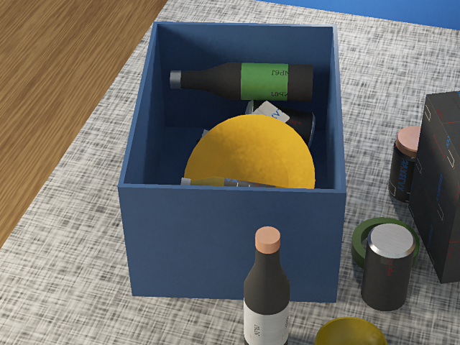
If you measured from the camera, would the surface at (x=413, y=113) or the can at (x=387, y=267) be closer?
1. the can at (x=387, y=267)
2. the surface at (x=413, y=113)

1

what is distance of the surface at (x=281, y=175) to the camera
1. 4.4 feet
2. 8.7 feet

1

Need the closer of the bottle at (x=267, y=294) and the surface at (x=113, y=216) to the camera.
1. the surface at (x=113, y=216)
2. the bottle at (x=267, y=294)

2

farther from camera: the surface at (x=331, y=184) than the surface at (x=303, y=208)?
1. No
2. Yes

2

